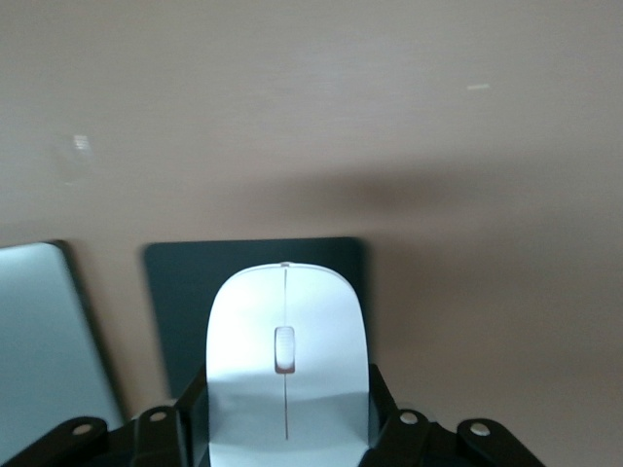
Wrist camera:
how much behind the white mouse at (286, 341) is pixel (550, 76)
Answer:
7.0 cm, approximately.
Compute the depth of pixel (360, 395) in camera coordinates.
Answer:
Depth: 13.9 cm.
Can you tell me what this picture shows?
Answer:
A white computer mouse sits in front of a dark, round-cornered flat item on a pale surface, with a light grey-blue flat object at the left and black gripper parts along the bottom edge.
What's the 3D distance pixel (411, 432) to the white mouse at (286, 341)?
Answer:
I get 5.2 cm.
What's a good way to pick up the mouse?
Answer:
Grip it gently by its left and right sides, keeping pressure off the buttons and scroll wheel.
